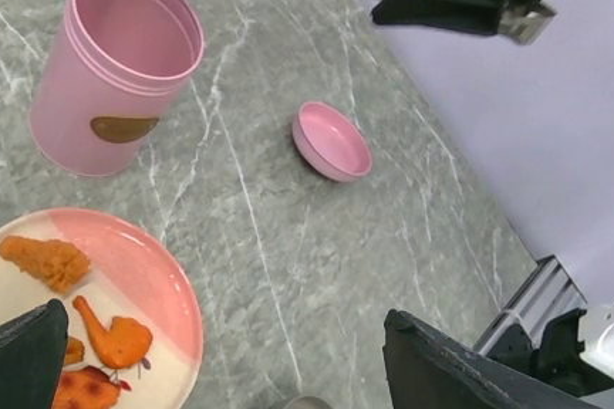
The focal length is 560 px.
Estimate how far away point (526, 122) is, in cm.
82.6
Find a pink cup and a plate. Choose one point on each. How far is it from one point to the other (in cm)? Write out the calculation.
Pink cup: pixel (128, 43), depth ~ 49.0 cm
Plate: pixel (135, 279), depth ~ 49.8 cm
Gap in the image plane ~ 20.9 cm
Depth gap = 49.8 - 49.0 = 0.8 cm
Total distance = sqrt(gap in the image plane**2 + depth gap**2) = sqrt(20.9**2 + 0.8**2) = 20.9 cm
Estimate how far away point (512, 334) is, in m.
0.746
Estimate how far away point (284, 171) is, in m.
0.651
